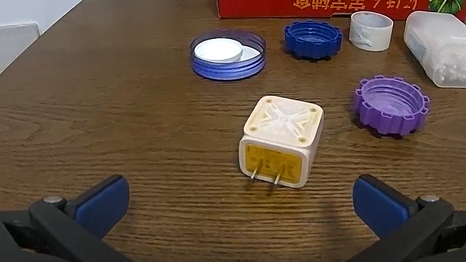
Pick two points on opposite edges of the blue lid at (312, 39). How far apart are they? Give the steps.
Physical span ≈ 5.3 cm
Opposite edges: (284, 39), (341, 39)
Span in pixels = 341 - 284 = 57 px
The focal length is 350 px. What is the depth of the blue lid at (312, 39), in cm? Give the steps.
Distance = focal length * physical span / span in pixels = 350 * 5.3 / 57 = 32.5 cm
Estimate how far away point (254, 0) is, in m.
0.399
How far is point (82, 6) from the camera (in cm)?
49.5
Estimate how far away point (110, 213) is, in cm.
12.0
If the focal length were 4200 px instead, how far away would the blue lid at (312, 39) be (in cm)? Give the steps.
Distance = focal length * physical span / span in pixels = 4200 * 5.3 / 57 = 390.5 cm
